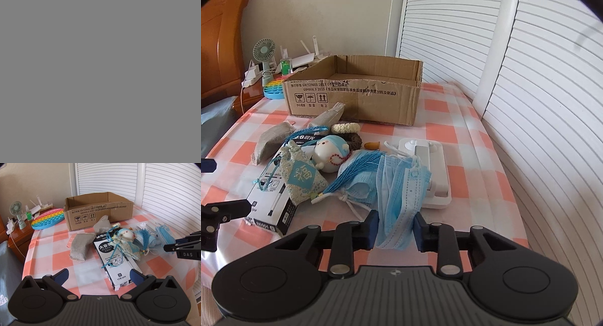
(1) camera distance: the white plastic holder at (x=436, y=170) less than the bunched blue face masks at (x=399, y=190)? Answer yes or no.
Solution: No.
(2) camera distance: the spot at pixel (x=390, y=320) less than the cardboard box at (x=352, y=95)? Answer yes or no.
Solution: Yes.
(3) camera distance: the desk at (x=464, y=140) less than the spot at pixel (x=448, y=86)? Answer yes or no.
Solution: Yes.
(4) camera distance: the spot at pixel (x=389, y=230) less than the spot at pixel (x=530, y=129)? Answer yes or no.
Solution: Yes.
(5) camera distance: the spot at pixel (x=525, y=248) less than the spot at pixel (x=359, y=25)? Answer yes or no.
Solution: Yes.
